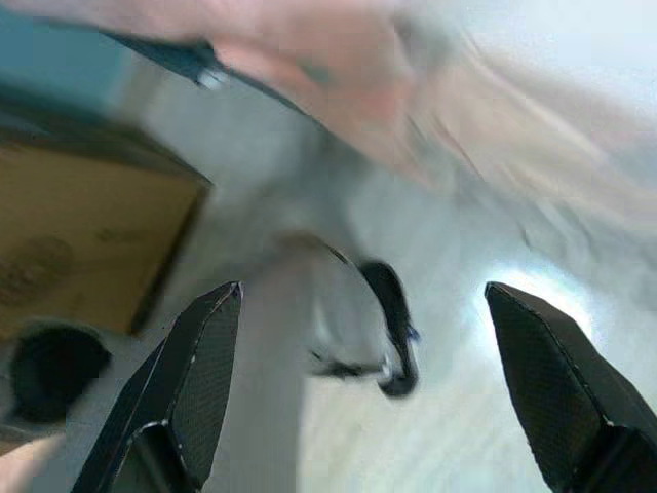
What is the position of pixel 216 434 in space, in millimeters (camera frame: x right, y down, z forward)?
(-24, 42, 89)

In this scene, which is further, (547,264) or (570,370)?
(547,264)

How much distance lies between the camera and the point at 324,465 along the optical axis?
0.628 m

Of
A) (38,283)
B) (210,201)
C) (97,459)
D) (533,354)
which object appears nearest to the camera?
(97,459)

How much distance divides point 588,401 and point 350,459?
627 mm

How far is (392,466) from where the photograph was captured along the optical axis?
0.602 meters

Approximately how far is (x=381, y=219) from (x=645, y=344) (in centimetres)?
36.3

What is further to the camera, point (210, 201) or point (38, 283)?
point (210, 201)

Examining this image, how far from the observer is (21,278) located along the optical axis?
0.454m

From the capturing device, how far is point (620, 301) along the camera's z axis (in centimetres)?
50.3

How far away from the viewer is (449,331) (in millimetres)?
572

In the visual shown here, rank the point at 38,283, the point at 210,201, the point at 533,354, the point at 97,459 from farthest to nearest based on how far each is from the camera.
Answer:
the point at 210,201
the point at 38,283
the point at 533,354
the point at 97,459

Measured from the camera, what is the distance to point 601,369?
7.4 centimetres

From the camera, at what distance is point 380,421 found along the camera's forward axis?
606mm

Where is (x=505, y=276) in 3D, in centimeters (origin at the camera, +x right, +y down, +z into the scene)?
(23.8, 4.8, 55.4)

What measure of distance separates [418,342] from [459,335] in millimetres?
57

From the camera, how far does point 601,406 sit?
0.224 ft

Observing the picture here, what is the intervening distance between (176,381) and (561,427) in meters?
0.072

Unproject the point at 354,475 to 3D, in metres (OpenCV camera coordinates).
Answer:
(0.039, 0.351, 0.617)

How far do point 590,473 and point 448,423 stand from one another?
22.05 inches

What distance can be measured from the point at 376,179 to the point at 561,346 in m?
0.536

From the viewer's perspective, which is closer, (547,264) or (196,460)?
(196,460)

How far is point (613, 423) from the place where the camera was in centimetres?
6.6
